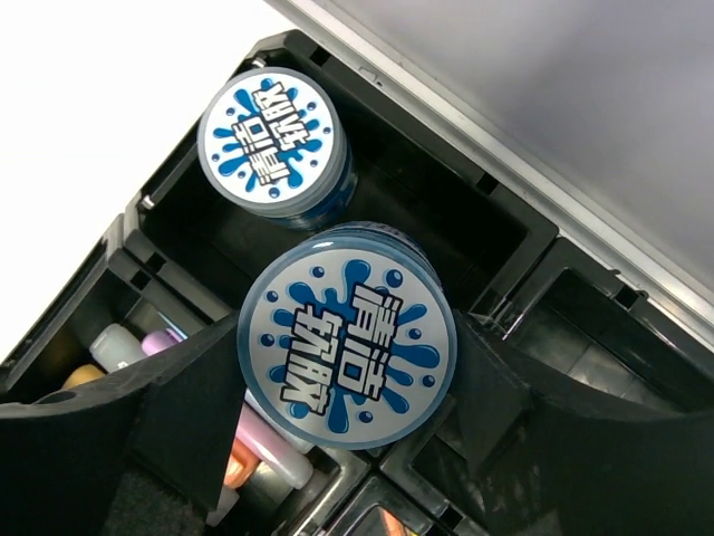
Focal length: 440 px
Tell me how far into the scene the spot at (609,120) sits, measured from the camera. 220 millimetres.
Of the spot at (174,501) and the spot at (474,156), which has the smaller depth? The spot at (174,501).
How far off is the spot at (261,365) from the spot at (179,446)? 36 millimetres.
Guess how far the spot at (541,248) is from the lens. 176 millimetres.
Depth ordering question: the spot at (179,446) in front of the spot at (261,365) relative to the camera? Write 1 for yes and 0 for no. 1
